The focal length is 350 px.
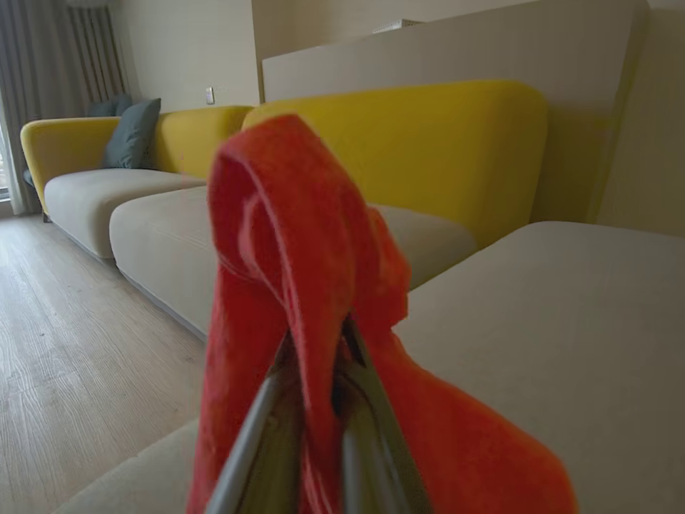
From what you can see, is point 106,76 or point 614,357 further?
point 106,76

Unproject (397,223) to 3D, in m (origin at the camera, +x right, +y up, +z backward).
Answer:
(0.116, 0.070, -0.760)

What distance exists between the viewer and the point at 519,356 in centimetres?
32.6

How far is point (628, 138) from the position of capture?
1.143 meters

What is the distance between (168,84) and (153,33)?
15.67 inches

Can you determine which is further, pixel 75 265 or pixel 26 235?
pixel 26 235

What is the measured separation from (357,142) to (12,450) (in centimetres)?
113.6

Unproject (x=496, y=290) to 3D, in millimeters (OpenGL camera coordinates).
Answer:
(188, -42, -446)

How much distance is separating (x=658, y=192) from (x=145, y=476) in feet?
4.884

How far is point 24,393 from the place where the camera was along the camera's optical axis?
2.624ft

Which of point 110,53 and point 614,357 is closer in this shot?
point 614,357

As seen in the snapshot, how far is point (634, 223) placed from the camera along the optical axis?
1193mm

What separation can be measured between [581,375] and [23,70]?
3888mm

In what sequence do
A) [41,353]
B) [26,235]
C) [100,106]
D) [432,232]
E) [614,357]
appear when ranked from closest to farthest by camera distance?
[614,357] → [432,232] → [41,353] → [26,235] → [100,106]

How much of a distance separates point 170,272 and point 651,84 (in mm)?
1499

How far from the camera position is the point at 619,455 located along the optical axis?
0.730ft

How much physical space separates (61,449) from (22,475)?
7.1 cm

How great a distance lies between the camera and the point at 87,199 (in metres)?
1.370

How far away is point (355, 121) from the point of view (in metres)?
1.112

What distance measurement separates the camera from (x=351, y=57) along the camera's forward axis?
1.446 meters

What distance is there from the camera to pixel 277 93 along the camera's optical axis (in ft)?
5.834

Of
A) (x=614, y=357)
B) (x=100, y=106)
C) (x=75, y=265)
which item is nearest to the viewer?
(x=614, y=357)

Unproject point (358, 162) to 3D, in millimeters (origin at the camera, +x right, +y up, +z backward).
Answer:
(49, 297, -1115)
